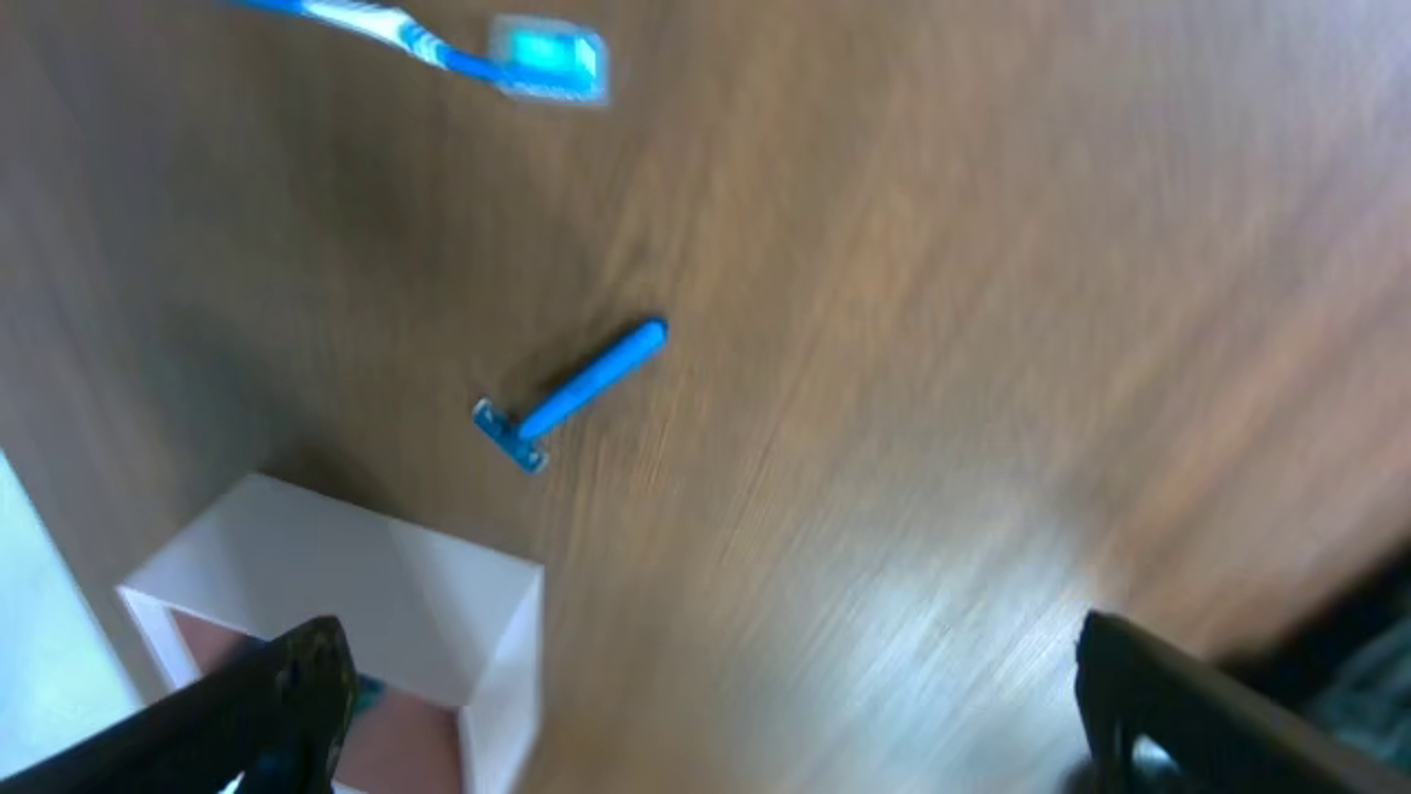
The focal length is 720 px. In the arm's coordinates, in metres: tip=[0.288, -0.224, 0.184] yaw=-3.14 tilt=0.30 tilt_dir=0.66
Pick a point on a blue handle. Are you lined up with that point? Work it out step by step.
Blue handle: pixel (629, 353)
Where the gripper would land: (837, 184)
Offset right in the image ~ -0.077 m
Offset up in the image ~ -0.076 m
Image right, in the arm's axes = (cos(yaw), sin(yaw)) = (cos(-3.14), sin(-3.14)) = (-1.000, -0.002)
Image up, in the arm's axes = (-sin(yaw), cos(yaw)) = (0.002, -1.000)
Move = offset right * image right + offset up * image up = -0.077 * (-1.000, -0.002) + (-0.076) * (0.002, -1.000) = (0.077, 0.076) m
New position = tip + move = (0.288, -0.224) + (0.077, 0.076) = (0.365, -0.148) m
Length of the move = sqrt(0.077**2 + 0.076**2) = 0.108 m
Lined up (within 0.02 m)? 0.108 >= 0.02, so no
